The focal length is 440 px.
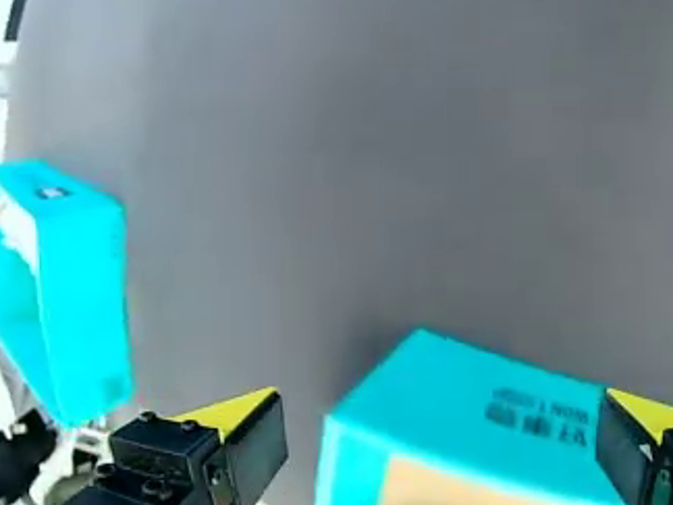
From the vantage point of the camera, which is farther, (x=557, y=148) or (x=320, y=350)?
(x=320, y=350)

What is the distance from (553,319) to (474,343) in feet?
0.218

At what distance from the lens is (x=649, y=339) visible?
0.852 ft

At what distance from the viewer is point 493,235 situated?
0.307 metres

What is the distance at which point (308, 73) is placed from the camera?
36.2cm

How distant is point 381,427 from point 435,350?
10.9 centimetres

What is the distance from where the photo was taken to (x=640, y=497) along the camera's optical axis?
0.066 metres

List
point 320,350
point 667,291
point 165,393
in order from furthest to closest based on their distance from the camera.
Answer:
point 165,393
point 320,350
point 667,291

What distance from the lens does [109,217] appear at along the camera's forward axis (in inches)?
20.27

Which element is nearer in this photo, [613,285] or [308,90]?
[613,285]

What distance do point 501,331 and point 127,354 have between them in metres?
0.532

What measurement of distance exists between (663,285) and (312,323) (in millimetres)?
299

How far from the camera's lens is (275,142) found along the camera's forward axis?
391mm

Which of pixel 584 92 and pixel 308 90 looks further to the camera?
pixel 308 90

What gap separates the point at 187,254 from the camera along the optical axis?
0.479 m

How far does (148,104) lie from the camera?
0.482 metres

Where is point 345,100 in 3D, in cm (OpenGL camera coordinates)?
(0.4, 12.4, -34.8)

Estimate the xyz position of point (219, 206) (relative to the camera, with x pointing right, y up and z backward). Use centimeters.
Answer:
(-12.2, 4.5, -44.1)

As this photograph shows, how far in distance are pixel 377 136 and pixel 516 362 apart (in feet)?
0.686

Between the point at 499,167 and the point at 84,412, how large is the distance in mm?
617

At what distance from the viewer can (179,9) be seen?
43.7 cm

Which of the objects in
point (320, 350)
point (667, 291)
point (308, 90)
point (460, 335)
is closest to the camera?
point (667, 291)

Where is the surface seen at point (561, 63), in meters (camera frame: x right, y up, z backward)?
(0.152, 0.134, -0.258)
